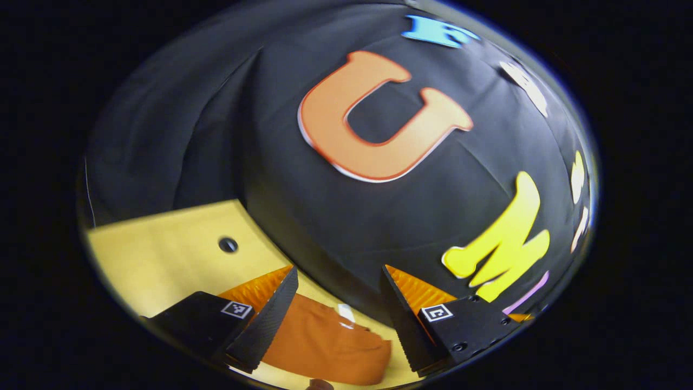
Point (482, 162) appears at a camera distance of 28cm.
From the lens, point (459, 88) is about 26cm away.
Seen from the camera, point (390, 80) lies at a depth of 29cm.
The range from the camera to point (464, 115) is 27cm.
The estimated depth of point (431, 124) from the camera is 29cm.
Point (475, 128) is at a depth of 27cm.
